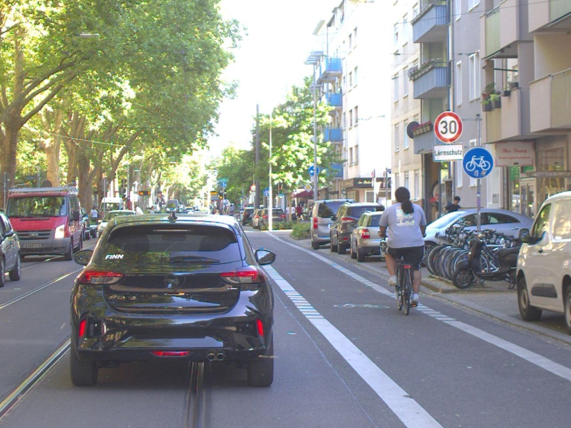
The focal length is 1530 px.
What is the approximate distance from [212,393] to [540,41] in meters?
34.4

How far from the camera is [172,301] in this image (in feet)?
38.3

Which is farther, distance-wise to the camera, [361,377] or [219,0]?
[219,0]

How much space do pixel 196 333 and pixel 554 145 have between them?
3879cm

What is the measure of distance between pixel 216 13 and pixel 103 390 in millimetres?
65405

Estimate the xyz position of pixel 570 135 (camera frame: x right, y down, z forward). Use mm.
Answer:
(8630, -2371, 46655)

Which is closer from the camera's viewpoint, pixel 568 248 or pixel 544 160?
pixel 568 248

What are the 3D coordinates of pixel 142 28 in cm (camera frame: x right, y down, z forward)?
(-652, -841, 6950)

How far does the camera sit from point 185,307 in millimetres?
11991

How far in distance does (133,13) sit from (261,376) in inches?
2279

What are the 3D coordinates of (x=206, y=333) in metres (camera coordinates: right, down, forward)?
(-0.61, 0.92, 11.86)

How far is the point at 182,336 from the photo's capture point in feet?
38.9

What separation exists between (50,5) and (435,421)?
185 feet

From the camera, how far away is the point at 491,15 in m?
58.7

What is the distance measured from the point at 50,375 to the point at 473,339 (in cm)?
614

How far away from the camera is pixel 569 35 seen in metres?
42.9

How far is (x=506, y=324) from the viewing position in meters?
20.6

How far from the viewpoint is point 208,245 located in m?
12.4

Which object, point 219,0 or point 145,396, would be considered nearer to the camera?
point 145,396

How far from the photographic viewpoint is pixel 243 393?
12.3m

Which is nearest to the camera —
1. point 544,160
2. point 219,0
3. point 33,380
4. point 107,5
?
point 33,380

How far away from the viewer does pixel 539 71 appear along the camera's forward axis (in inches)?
1782

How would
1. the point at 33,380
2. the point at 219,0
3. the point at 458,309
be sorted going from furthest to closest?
the point at 219,0, the point at 458,309, the point at 33,380
